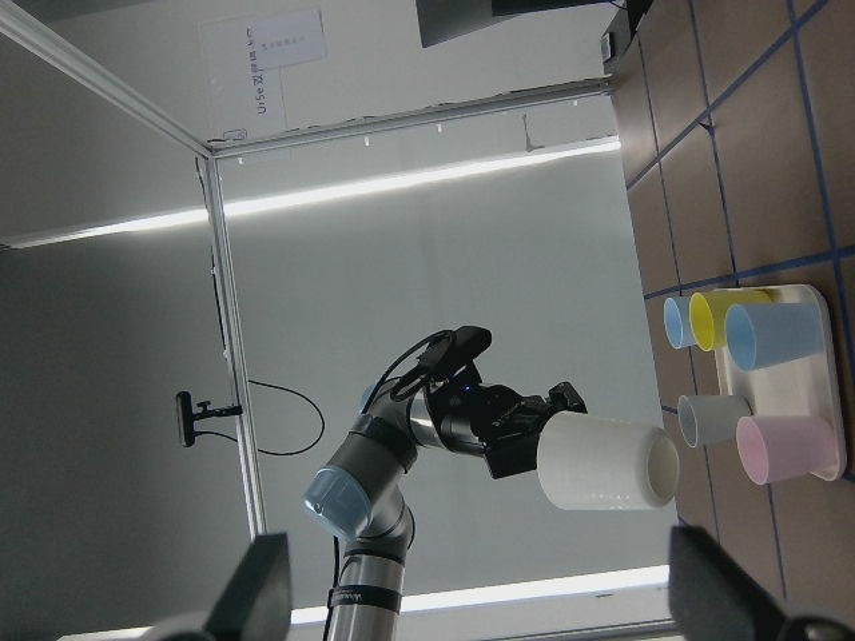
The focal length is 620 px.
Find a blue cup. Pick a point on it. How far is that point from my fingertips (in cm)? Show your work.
Where the fingertips would meet: pixel (475, 544), depth ≈ 16.0 cm
Blue cup: pixel (779, 333), depth ≈ 65.4 cm
Forward = object depth - fingertip depth = 65.4 - 16.0 = 49.4 cm
Right of the fingertips ≈ 35.6 cm
Down from the fingertips ≈ -4.4 cm
Total distance = √(forward² + right² + down²) = √(49.4² + 35.6² + (-4.4)²) = 61.0 cm
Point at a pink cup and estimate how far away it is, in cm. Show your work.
Position in the image: (782, 448)
Edges: (783, 416), (790, 477)
Span in the image = √((790 - 783)² + (477 - 416)²) = 61 px
Actual span ≈ 6.6 cm
Depth = focal length · actual span / span in the image = 620 · 6.6 / 61 = 67.1 cm
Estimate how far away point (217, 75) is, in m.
2.740
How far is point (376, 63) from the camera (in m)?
2.673
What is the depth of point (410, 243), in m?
2.616
